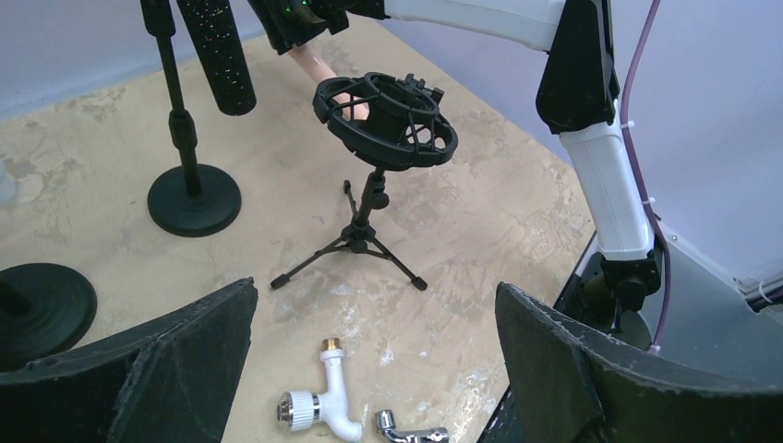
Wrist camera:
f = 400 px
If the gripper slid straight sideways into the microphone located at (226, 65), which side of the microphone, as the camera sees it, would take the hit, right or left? Right
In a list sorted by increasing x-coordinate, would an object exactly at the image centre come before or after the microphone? After
